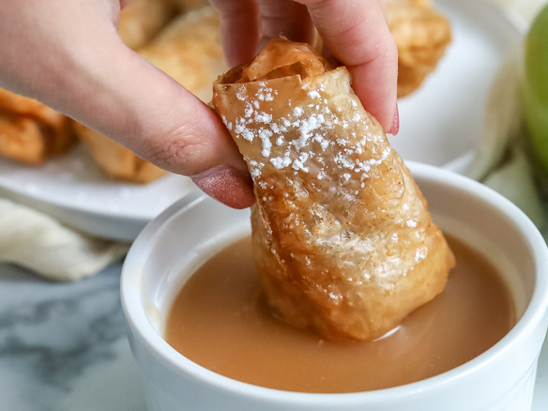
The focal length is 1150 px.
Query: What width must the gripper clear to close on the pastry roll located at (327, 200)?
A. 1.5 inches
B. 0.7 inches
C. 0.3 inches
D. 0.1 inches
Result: A.
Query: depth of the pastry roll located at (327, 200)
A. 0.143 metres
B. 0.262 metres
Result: B.
